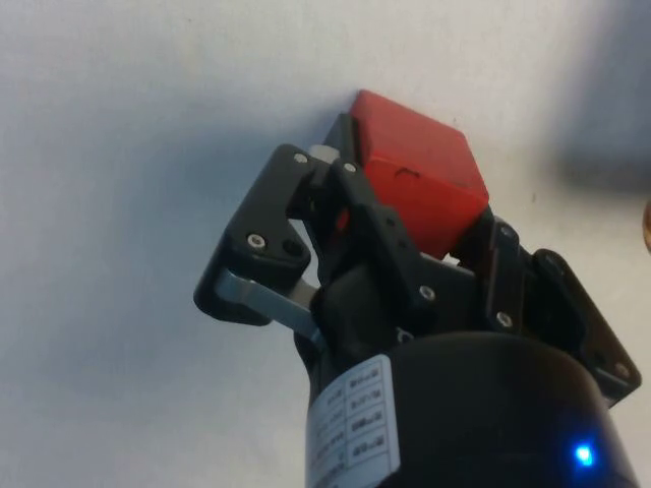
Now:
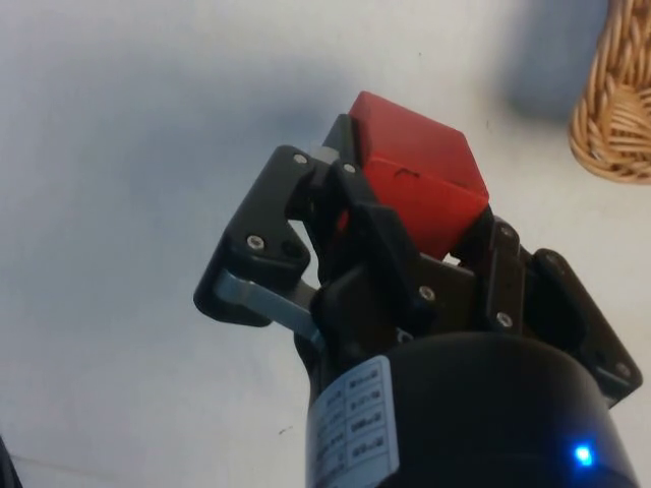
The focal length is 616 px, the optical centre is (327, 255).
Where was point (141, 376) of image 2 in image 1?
[132, 462]
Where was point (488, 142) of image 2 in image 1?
[534, 217]
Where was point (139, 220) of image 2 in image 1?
[125, 303]
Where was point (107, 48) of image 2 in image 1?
[81, 118]
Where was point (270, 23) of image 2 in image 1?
[276, 89]
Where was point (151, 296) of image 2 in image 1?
[140, 381]
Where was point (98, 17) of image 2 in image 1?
[69, 83]
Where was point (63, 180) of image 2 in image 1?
[35, 262]
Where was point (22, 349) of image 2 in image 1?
out of view
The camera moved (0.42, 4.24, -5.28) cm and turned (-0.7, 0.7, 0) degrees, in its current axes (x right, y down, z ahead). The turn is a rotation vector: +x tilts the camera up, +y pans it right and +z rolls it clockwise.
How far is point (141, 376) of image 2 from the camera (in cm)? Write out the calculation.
Match in image 1: (132, 462)
Lens distortion: small
Without the rotation = (132, 462) rotated by (0.7, -0.7, 0) degrees = (124, 454)
Parallax in y = 454 - 376 = 78 px
Pixels from centre = 454 - 255 = 199 px
Depth = (focal length * move down - pixels from centre * move ahead) / parallax = (616 * 4.24 - 199 * (-5.28)) / 78 = (2611.84 - (-1050.72)) / 78 = 3662.56 / 78 = 47.0 cm
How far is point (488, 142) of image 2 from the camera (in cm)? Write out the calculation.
Match in image 1: (534, 217)
Lens distortion: small
Without the rotation = (534, 217) rotated by (0.7, -0.7, 0) degrees = (526, 210)
Parallax in y = 210 - 142 = 68 px
Pixels from centre = 210 - 255 = -45 px
Depth = (focal length * move down - pixels from centre * move ahead) / parallax = (616 * 4.24 - (-45) * (-5.28)) / 68 = (2611.84 - 237.6) / 68 = 2374.24 / 68 = 34.9 cm
